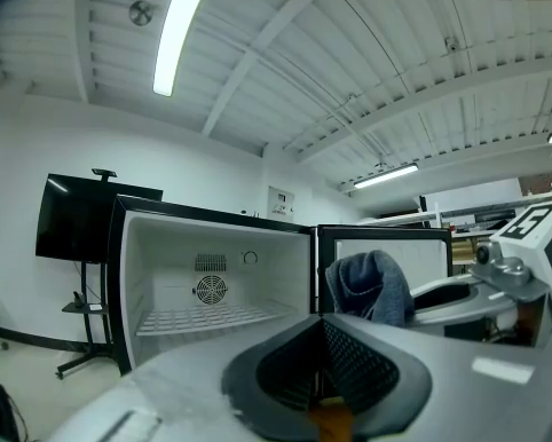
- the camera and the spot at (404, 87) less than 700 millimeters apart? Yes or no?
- no
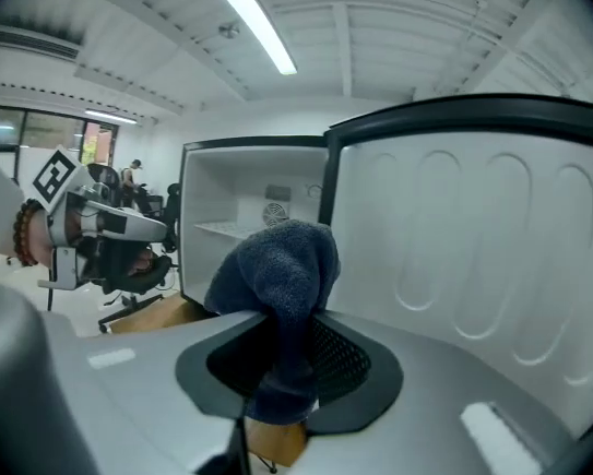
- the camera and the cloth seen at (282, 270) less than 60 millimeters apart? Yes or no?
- no
